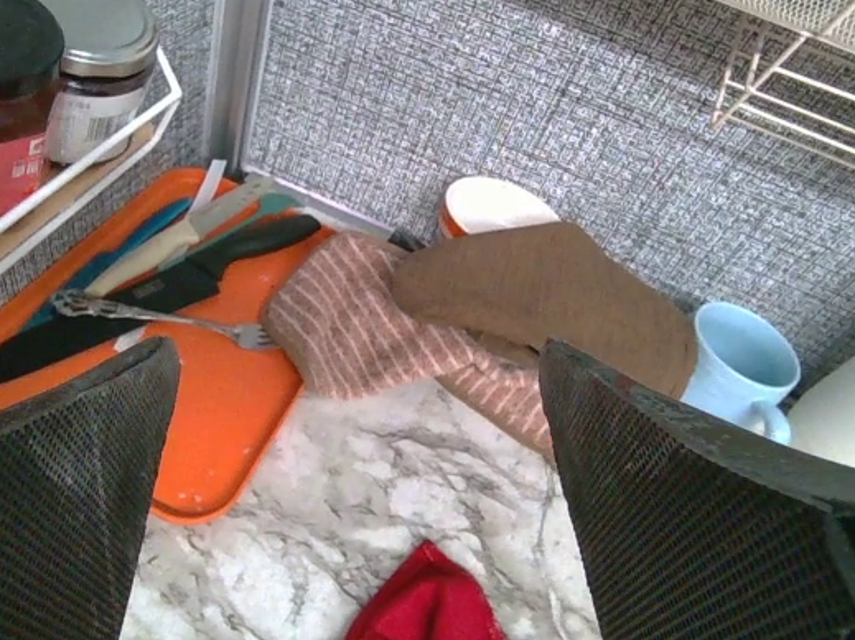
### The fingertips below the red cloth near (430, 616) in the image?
no

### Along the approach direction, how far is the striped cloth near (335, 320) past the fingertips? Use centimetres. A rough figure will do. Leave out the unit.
22

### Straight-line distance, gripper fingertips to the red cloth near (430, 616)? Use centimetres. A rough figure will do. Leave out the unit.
30

